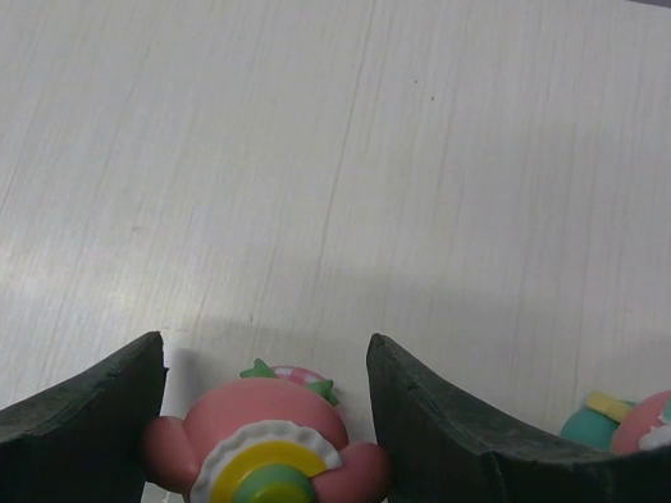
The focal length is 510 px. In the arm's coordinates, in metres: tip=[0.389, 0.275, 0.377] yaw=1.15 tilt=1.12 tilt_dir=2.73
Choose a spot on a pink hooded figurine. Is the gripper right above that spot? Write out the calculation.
Pink hooded figurine: at (261, 460)
Spot straight below the gripper: (268, 351)
Offset right in the image ≈ 0.002 m
Offset up in the image ≈ -0.027 m
Image right, in the arm's axes = (cos(yaw), sin(yaw)) = (cos(1.15), sin(1.15)) = (0.408, 0.913)
Image up, in the arm's axes = (-sin(yaw), cos(yaw)) = (-0.913, 0.408)
Move = offset right × image right + offset up × image up = 0.002 × (0.408, 0.913) + (-0.027) × (-0.913, 0.408) = (0.025, -0.009) m
Target = tip + move = (0.389, 0.275) + (0.025, -0.009) = (0.414, 0.266) m
Length of the move = √(0.025² + (-0.009)²) = 0.027 m
Lined up (within 0.02 m)? 0.027 ≥ 0.02, so no
